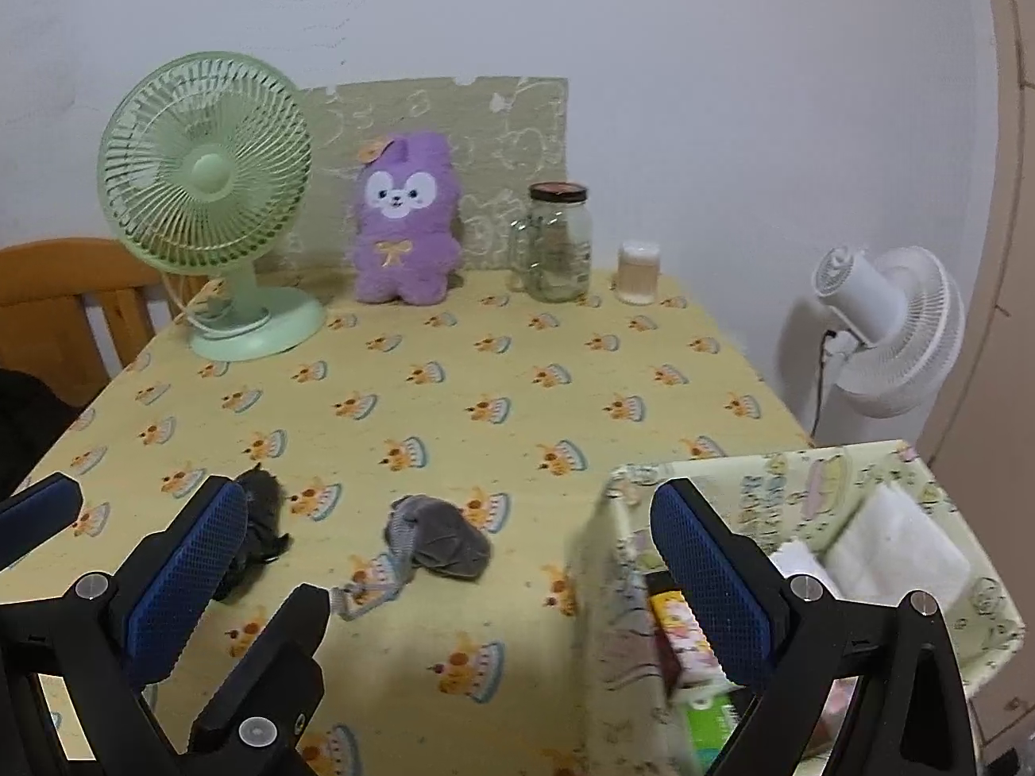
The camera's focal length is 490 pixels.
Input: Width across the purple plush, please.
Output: 11.9 cm or so.
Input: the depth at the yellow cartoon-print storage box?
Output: Its depth is about 19.7 cm.
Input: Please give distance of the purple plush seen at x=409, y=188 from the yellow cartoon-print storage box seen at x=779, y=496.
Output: I'd say 51.2 cm.
